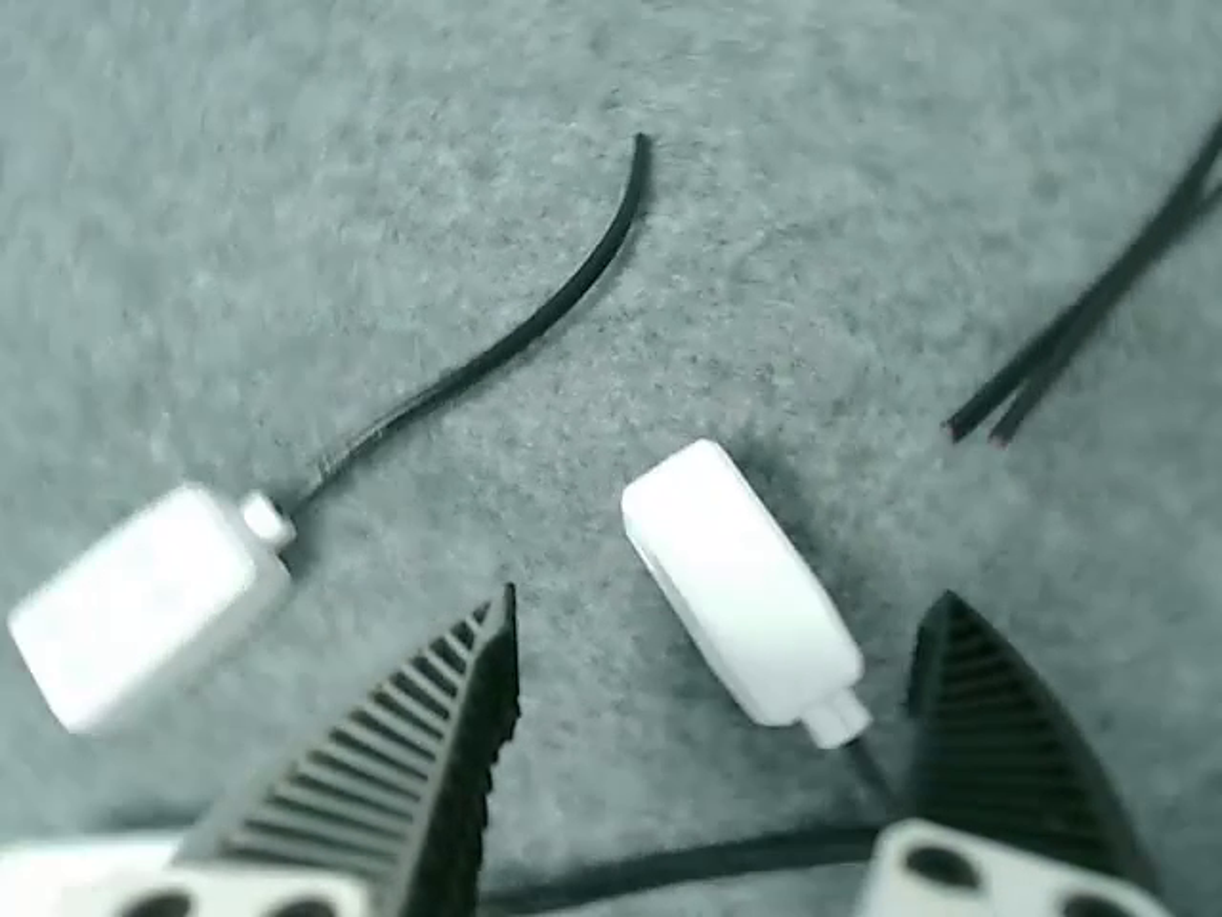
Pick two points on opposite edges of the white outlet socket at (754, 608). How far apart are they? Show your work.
Real span ≈ 5.9 cm
Opposite edges: (659, 465), (845, 745)
Apparent span = √((845 - 659)² + (745 - 465)²) = 336 px
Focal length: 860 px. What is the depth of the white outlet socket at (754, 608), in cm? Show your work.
Depth = focal length × real span / apparent span = 860 × 5.9 / 336 = 15.1 cm
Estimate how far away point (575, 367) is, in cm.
20.4
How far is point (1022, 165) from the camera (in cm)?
19.7
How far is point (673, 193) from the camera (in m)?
0.214
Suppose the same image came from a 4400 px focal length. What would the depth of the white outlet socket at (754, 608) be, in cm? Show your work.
Depth = focal length × real span / apparent span = 4400 × 5.9 / 336 = 77.3 cm
